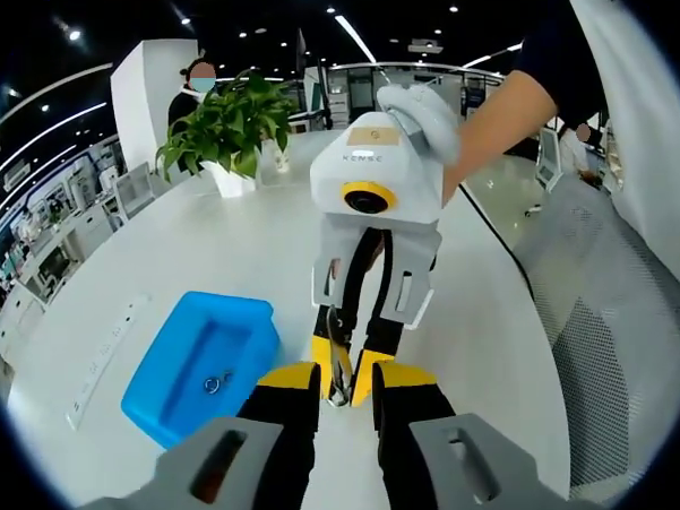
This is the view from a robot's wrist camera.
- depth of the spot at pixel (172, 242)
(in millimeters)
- It's roughly 455 millimeters from the lens.
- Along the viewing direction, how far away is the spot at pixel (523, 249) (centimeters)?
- That's 29.1 centimeters.
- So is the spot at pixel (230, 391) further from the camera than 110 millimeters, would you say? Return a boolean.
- true
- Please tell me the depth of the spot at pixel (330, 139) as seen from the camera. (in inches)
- Approximately 47.3 inches.
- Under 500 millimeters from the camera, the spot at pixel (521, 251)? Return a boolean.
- true
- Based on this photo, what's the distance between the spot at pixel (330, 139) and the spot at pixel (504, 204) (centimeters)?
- That's roughly 204.1 centimeters.
